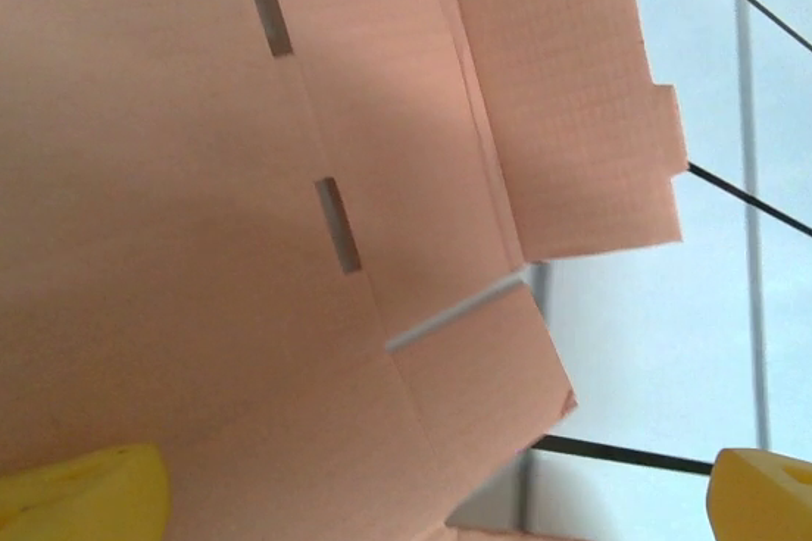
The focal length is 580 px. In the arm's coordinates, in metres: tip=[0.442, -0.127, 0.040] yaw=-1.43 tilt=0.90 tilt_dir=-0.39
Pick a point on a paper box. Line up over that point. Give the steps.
Paper box: at (181, 200)
Going straight down, the gripper lands at: (361, 466)
Offset right in the picture ≈ -0.040 m
Offset up in the picture ≈ 0.046 m
Picture right, in the arm's axes = (cos(yaw), sin(yaw)) = (cos(-1.43), sin(-1.43)) = (0.140, -0.990)
Picture up, in the arm's axes = (-sin(yaw), cos(yaw)) = (0.990, 0.140)
Move = offset right × picture right + offset up × picture up = -0.040 × (0.140, -0.990) + 0.046 × (0.990, 0.140) = (0.040, 0.046) m
Target = tip + move = (0.442, -0.127) + (0.040, 0.046) = (0.482, -0.081) m
Length of the move = √(0.040² + 0.046²) = 0.061 m
Lined up before moving (within 0.02 m)? 0.061 ≥ 0.02, so no
